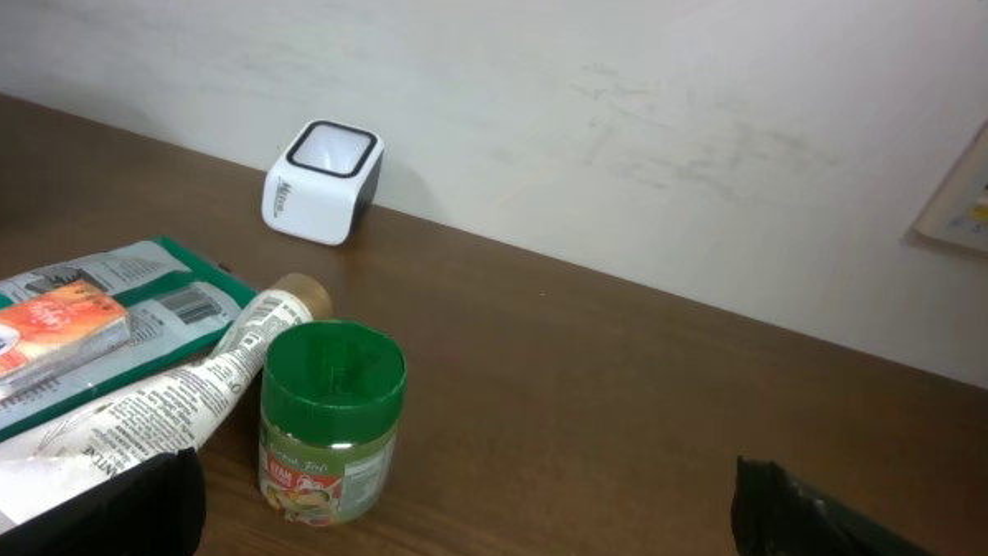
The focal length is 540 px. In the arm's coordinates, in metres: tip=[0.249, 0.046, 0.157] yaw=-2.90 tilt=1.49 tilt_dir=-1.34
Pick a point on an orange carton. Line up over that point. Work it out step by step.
Orange carton: pixel (18, 345)
Going straight down, the gripper lands: below the picture
Error right in the picture ≈ -0.208 m
Error up in the picture ≈ 0.160 m
Picture right, in the arm's axes = (cos(yaw), sin(yaw)) = (cos(-2.90), sin(-2.90)) = (-0.971, -0.239)
Picture up, in the arm's axes = (-sin(yaw), cos(yaw)) = (0.239, -0.971)
Move = error right * picture right + error up * picture up = -0.208 * (-0.971, -0.239) + 0.160 * (0.239, -0.971) = (0.240, -0.106) m
Target = tip + move = (0.249, 0.046) + (0.240, -0.106) = (0.489, -0.060) m
Distance to move = sqrt(0.240^2 + (-0.106)^2) = 0.262 m
Already lined up (within 0.02 m)? 0.262 >= 0.02, so no
